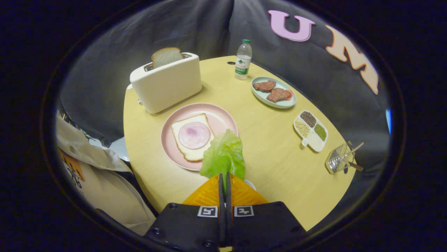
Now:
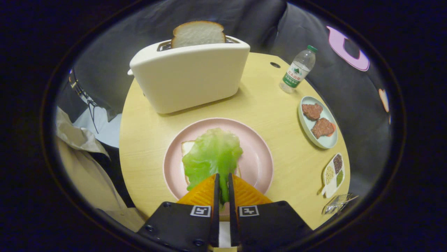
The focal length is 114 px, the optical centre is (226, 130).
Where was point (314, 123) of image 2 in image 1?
[269, 93]
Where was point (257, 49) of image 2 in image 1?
[216, 53]
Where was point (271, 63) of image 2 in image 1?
[228, 62]
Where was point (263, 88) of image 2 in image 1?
[221, 82]
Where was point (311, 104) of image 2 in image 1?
[263, 81]
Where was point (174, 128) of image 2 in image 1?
[164, 120]
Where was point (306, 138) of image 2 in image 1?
[264, 105]
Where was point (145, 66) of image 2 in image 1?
[140, 81]
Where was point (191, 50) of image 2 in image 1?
[165, 67]
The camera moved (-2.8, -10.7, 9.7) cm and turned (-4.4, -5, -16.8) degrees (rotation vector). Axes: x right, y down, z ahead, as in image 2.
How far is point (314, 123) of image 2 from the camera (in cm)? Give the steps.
Same point in image 1: (269, 93)
Lens distortion: too large to triangulate
Depth ≈ 29.1 cm
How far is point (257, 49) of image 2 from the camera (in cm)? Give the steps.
Same point in image 1: (216, 53)
Lens distortion: too large to triangulate
Depth ≈ 57.7 cm
